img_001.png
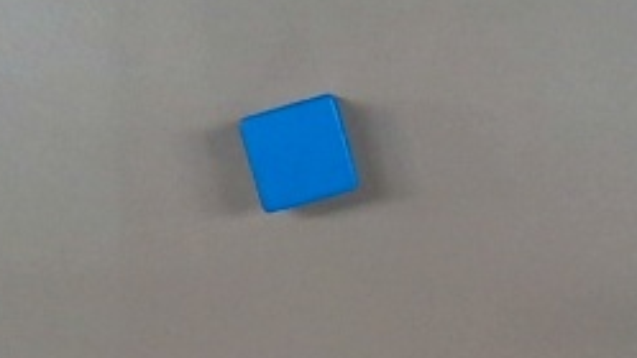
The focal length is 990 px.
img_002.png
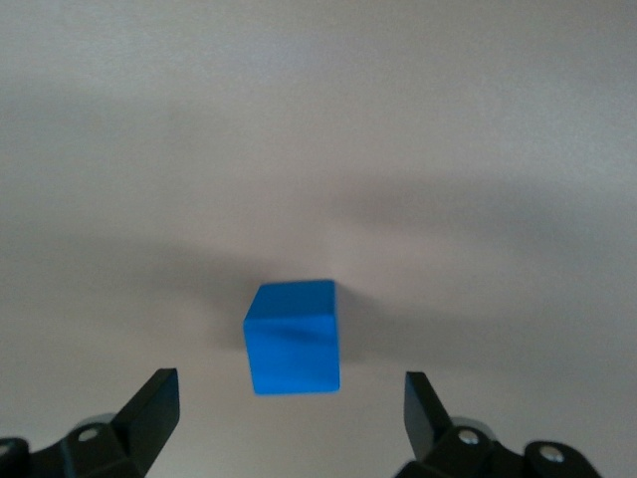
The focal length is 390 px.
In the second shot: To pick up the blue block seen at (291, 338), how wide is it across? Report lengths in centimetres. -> It's about 5.1 centimeters across.
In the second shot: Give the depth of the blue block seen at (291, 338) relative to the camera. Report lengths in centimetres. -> Depth: 20.8 centimeters.
